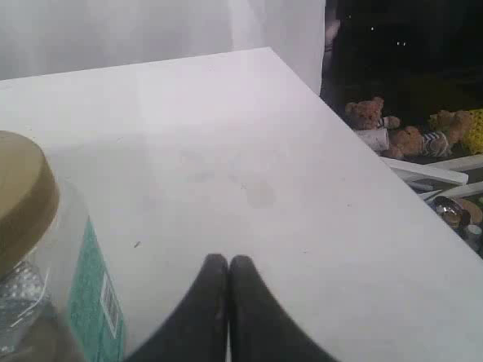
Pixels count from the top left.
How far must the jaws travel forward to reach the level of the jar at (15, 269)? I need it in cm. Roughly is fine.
That'd be 3 cm.
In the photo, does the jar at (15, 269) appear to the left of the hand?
Yep.
